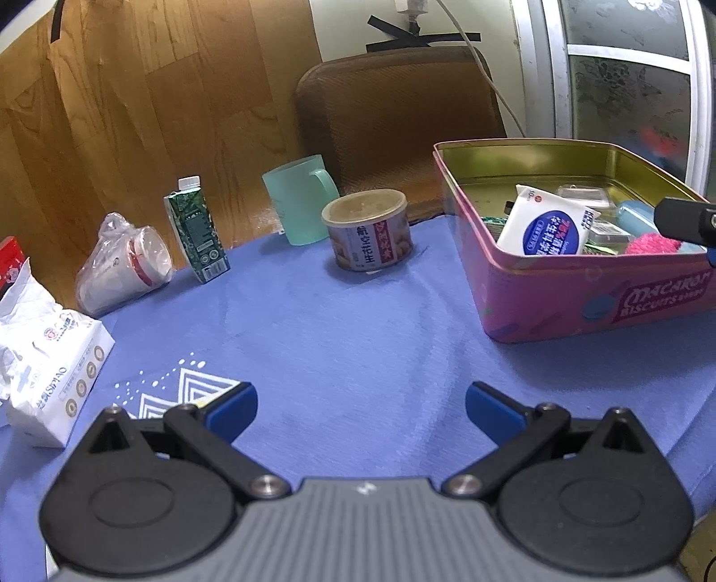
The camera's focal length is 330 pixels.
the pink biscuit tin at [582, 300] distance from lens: 18 cm
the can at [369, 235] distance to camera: 29 cm
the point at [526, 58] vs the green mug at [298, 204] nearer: the green mug at [298, 204]
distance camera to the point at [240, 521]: 5 cm
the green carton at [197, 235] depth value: 35 cm
